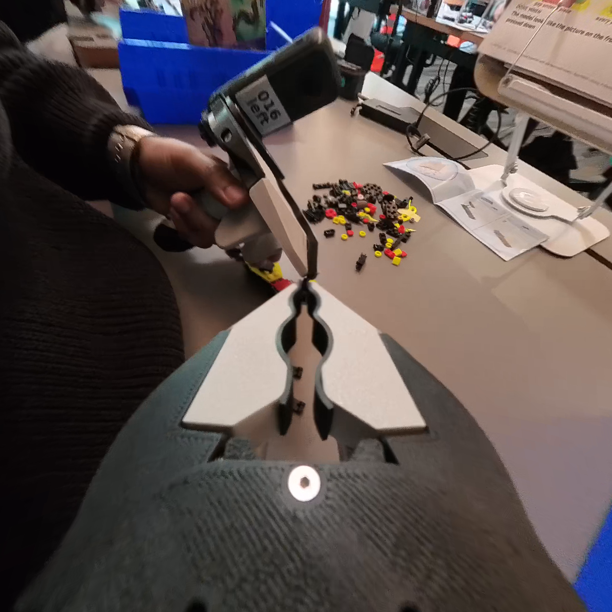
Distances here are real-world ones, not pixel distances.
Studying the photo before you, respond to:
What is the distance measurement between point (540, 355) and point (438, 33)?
2.29m

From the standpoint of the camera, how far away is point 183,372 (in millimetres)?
78

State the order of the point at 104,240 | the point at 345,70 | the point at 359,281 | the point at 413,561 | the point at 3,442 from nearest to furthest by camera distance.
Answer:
the point at 413,561
the point at 3,442
the point at 104,240
the point at 359,281
the point at 345,70

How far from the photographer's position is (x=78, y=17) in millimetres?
628

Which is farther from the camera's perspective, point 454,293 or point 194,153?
point 454,293

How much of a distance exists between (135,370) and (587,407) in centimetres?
38.0

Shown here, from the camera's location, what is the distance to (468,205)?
0.41 meters

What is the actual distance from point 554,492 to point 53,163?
0.48 m

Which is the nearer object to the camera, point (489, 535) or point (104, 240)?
point (489, 535)

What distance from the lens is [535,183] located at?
1.621 ft

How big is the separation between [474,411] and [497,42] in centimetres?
47.2

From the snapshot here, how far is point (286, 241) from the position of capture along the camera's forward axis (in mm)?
159

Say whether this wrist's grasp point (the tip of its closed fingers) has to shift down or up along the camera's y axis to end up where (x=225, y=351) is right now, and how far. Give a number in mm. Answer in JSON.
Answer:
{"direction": "down", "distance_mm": 30}

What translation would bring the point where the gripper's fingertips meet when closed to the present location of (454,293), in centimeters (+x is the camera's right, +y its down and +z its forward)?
(17.4, 0.0, 14.8)

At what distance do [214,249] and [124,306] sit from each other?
133 mm

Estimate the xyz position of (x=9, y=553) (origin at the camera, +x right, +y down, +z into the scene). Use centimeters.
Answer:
(-12.7, 10.6, 11.0)

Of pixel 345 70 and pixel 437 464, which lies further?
pixel 345 70

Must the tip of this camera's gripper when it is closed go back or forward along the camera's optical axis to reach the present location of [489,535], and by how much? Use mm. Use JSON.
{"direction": "back", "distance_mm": 109}

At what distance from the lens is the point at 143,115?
1.414 ft

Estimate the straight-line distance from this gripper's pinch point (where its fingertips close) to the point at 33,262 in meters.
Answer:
0.17

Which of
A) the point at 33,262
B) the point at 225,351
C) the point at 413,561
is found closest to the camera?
the point at 413,561

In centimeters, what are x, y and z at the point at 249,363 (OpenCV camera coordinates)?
(-1.8, 1.8, 8.2)

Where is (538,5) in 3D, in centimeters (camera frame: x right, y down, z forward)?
(28.3, -36.6, 31.3)

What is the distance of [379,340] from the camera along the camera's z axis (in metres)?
0.09

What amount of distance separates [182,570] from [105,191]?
0.976 ft

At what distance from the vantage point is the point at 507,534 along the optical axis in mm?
47

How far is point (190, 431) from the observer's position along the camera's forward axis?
0.06 m
